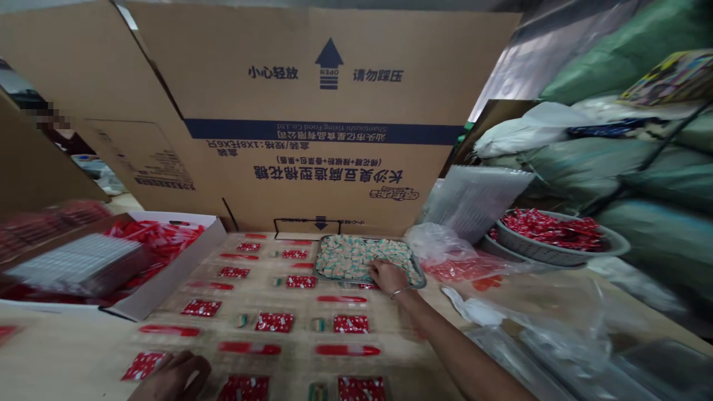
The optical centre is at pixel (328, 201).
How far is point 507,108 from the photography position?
39.21 inches

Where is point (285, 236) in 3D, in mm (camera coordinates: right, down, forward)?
(-161, 171, 657)

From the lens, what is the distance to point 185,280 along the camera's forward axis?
1.581ft

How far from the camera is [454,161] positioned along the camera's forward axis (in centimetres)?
145.6

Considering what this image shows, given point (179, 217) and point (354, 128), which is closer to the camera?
point (354, 128)

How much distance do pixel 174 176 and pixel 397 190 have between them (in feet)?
2.190

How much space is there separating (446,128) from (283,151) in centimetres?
39.0

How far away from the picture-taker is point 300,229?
2.211ft

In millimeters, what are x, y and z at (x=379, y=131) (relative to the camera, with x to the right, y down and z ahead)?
(117, -215, 407)

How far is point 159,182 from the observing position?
56.7 cm

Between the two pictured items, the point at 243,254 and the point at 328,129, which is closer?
the point at 328,129

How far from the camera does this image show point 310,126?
0.403 m

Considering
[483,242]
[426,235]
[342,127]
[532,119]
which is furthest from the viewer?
[532,119]

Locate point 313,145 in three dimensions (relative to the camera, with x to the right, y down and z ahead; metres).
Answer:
(-0.039, -0.183, 0.434)

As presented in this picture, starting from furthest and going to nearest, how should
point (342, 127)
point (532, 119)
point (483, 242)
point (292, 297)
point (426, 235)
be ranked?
1. point (532, 119)
2. point (483, 242)
3. point (426, 235)
4. point (292, 297)
5. point (342, 127)

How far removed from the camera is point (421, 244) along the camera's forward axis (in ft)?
1.903

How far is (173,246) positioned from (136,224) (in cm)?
23.8

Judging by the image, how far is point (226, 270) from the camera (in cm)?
51.3

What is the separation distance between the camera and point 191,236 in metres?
0.601

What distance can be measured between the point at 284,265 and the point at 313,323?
208mm

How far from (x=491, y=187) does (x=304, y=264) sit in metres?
0.581

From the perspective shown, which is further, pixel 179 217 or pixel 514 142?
pixel 514 142

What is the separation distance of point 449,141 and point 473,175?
12.6cm
